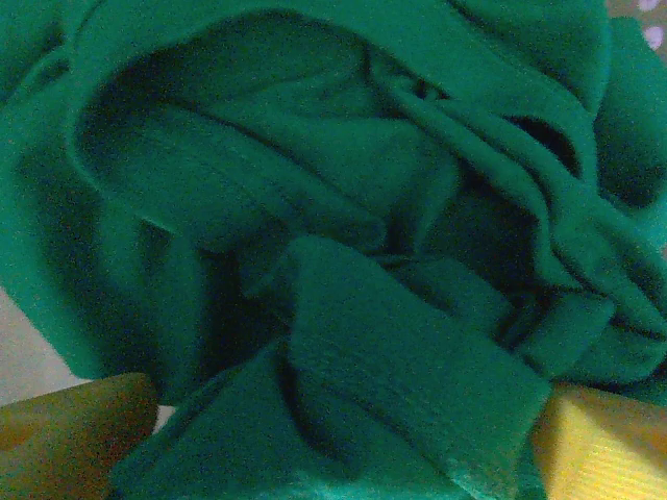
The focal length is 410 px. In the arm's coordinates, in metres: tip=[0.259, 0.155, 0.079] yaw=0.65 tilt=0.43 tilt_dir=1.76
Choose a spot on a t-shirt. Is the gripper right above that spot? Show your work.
T-shirt: pixel (350, 219)
Where the gripper would land: (338, 398)
Offset right in the image ≈ 0.004 m
Offset up in the image ≈ 0.041 m
Image right, in the arm's axes = (cos(yaw), sin(yaw)) = (cos(0.65), sin(0.65)) = (0.796, 0.605)
Image up, in the arm's axes = (-sin(yaw), cos(yaw)) = (-0.605, 0.796)
Move = offset right × image right + offset up × image up = 0.004 × (0.796, 0.605) + 0.041 × (-0.605, 0.796) = (-0.022, 0.035) m
Target = tip + move = (0.259, 0.155) + (-0.022, 0.035) = (0.237, 0.190) m
Length of the move = √((-0.022)² + 0.035²) = 0.041 m
Lined up (within 0.02 m)? 0.041 ≥ 0.02, so no
